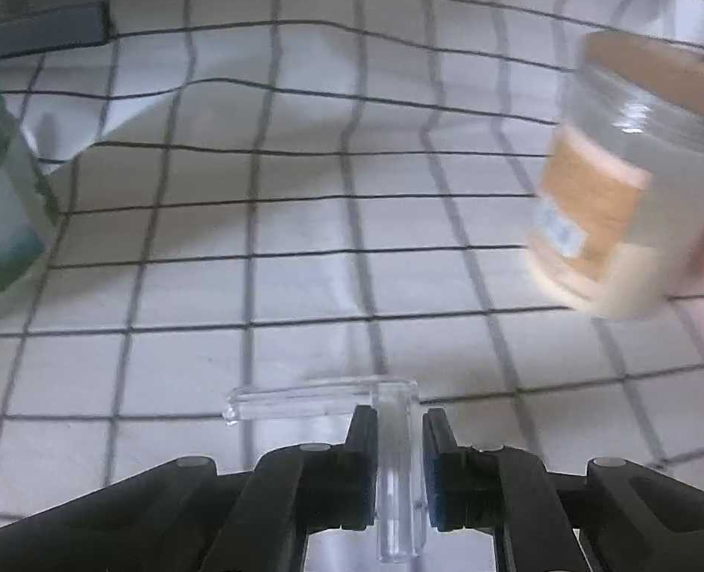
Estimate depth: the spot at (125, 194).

approx. 26.1 centimetres

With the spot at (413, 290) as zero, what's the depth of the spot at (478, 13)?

approx. 7.9 centimetres

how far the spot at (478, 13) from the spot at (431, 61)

approx. 5.3 centimetres

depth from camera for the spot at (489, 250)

approx. 24.7 centimetres

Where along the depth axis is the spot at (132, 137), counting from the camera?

approx. 26.1 centimetres

